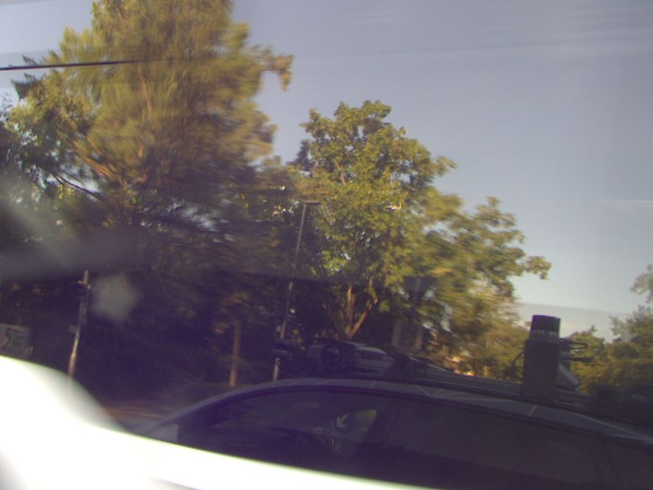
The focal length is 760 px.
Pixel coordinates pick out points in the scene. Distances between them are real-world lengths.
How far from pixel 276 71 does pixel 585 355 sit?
88cm

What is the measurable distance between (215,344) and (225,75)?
61cm

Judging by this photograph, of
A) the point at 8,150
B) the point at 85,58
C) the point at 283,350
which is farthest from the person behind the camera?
the point at 8,150

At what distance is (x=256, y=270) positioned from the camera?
5.72 feet

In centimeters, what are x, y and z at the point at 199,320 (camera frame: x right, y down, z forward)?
(-30, 17, 174)

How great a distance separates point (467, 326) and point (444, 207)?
25 centimetres

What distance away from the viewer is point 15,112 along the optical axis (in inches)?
187

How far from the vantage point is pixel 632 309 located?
163cm

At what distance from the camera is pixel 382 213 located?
1.79 metres

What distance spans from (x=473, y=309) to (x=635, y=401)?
0.31 m

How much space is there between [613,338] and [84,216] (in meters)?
1.40

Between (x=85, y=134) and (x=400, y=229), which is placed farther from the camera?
(x=85, y=134)

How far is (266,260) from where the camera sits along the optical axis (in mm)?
1682

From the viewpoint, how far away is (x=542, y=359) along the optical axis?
5.08ft

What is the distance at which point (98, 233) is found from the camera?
2169 millimetres

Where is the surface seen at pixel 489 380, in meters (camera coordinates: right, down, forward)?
(0.30, 0.25, 1.49)

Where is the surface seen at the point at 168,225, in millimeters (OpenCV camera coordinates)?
(-546, -68, 2578)

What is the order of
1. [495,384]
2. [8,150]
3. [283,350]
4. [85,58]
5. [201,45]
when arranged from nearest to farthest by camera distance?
[495,384] < [283,350] < [201,45] < [85,58] < [8,150]

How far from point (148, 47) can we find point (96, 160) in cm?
331

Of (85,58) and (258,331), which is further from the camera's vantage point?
(85,58)

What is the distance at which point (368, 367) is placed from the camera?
5.16 ft

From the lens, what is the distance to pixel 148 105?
4074mm
